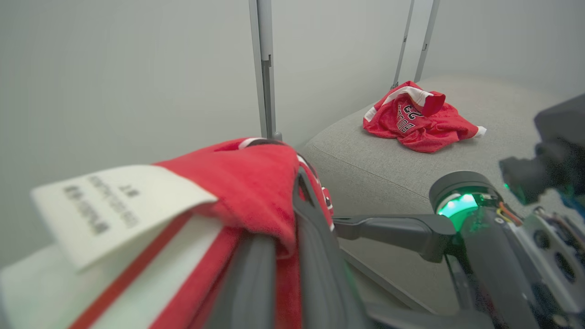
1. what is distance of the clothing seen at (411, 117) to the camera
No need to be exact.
18 in
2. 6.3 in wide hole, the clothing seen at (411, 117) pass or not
Yes
